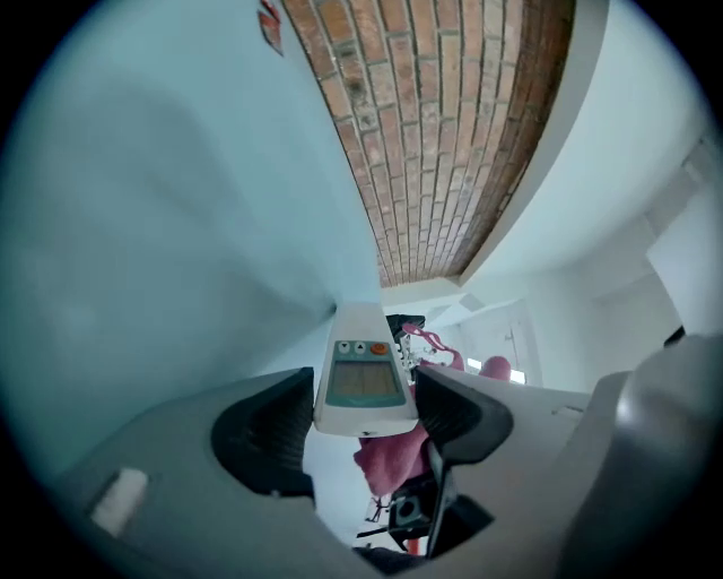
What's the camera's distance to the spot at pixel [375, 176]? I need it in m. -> 0.529 meters
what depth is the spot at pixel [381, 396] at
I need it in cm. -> 7.8 centimeters
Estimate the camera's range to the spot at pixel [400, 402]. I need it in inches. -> 3.0 inches
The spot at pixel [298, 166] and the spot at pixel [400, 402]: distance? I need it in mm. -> 237 millimeters
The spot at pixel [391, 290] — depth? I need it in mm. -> 1578 millimeters
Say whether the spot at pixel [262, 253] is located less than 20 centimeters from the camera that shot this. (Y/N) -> Y
